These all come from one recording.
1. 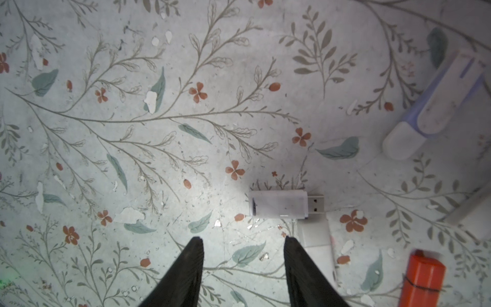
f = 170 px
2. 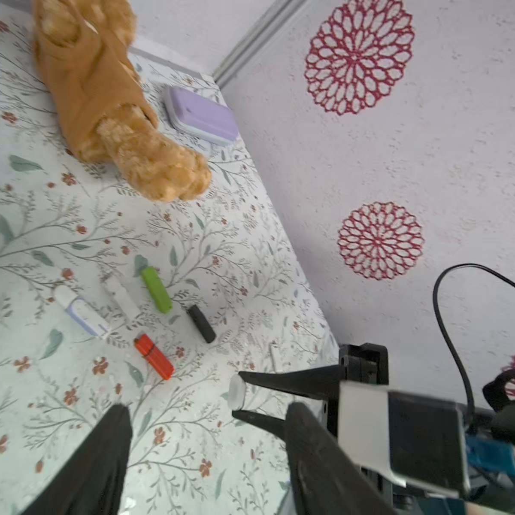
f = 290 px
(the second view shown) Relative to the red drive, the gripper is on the right.
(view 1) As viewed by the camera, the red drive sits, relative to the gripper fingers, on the right.
